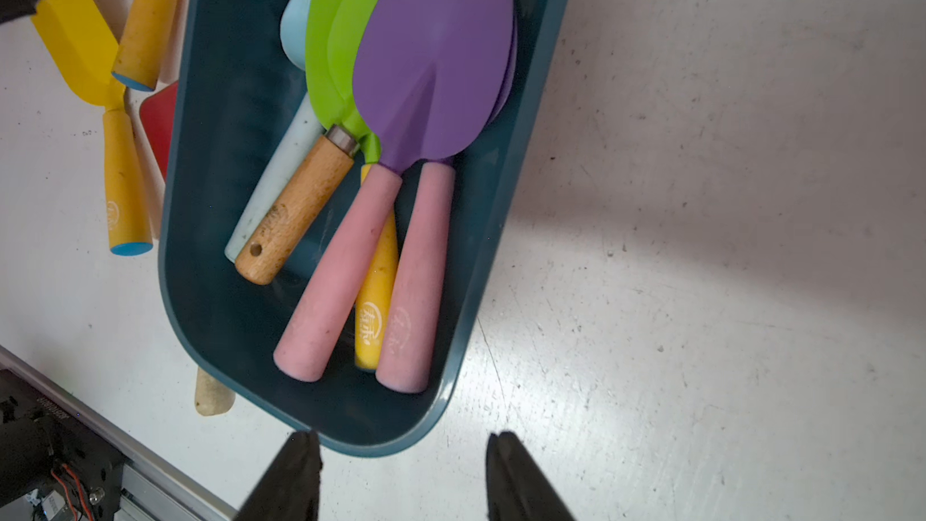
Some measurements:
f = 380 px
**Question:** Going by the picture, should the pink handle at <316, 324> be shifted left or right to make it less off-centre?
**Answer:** Right

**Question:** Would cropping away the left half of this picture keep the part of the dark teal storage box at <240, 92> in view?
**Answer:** No

